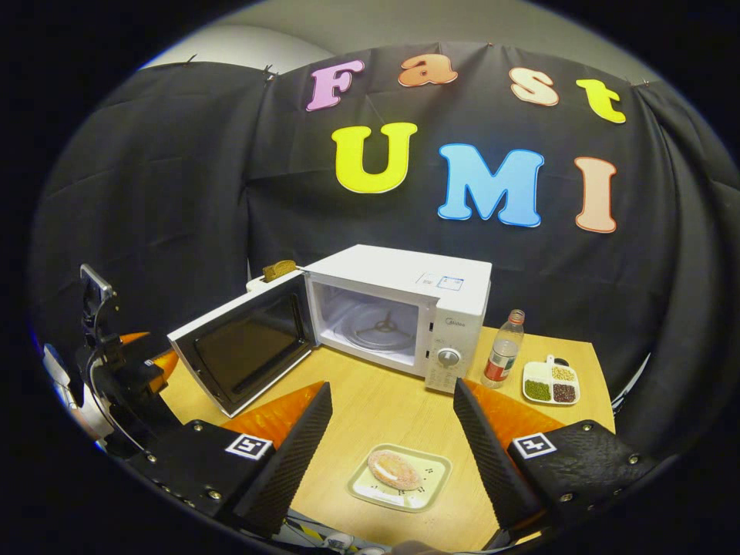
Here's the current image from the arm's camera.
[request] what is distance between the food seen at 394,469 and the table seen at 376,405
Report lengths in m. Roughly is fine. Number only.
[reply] 0.18
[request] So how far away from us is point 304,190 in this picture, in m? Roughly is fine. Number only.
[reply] 0.93
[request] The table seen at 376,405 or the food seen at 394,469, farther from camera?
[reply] table
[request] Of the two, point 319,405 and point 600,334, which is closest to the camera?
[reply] point 319,405
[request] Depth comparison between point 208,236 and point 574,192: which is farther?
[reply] point 208,236
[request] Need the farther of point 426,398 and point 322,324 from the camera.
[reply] point 322,324
